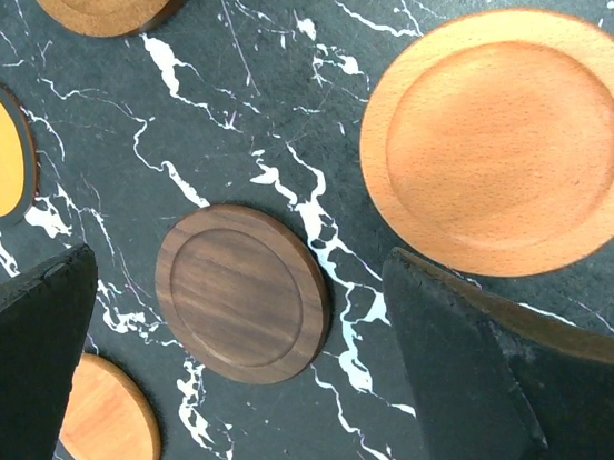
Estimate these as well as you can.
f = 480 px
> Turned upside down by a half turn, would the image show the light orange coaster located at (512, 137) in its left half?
yes
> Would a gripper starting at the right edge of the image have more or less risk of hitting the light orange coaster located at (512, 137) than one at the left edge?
more
